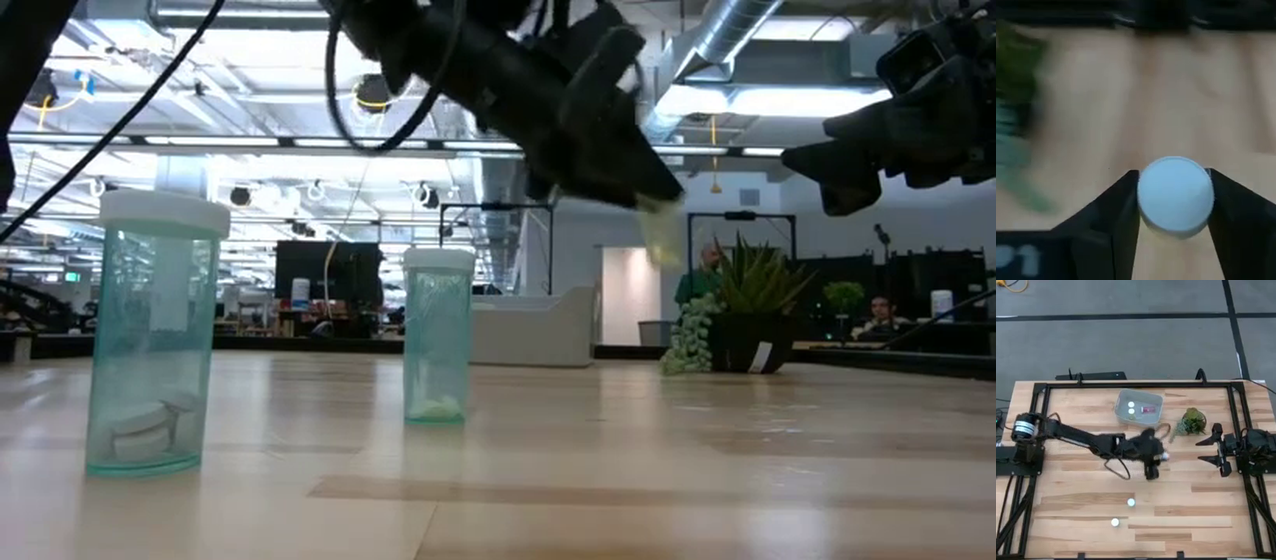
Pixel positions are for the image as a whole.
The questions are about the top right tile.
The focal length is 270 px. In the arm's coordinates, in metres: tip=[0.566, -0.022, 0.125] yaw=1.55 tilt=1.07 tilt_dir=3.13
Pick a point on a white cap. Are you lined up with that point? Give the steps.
White cap: at (1175, 193)
Spot straight below the gripper: (1175, 181)
Gap right in the image ≈ -0.001 m
Gap up in the image ≈ -0.013 m
Image right, in the arm's axes = (cos(yaw), sin(yaw)) = (cos(1.55), sin(1.55)) = (0.021, 1.000)
Image up, in the arm's axes = (-sin(yaw), cos(yaw)) = (-1.000, 0.021)
Move = gap right × image right + gap up × image up = -0.001 × (0.021, 1.000) + (-0.013) × (-1.000, 0.021) = (0.013, -0.001) m
Target = tip + move = (0.566, -0.022) + (0.013, -0.001) = (0.579, -0.023) m
Length of the move = √(0.013² + (-0.001)²) = 0.013 m
Lined up (within 0.02 m)? 0.013 < 0.02, so yes
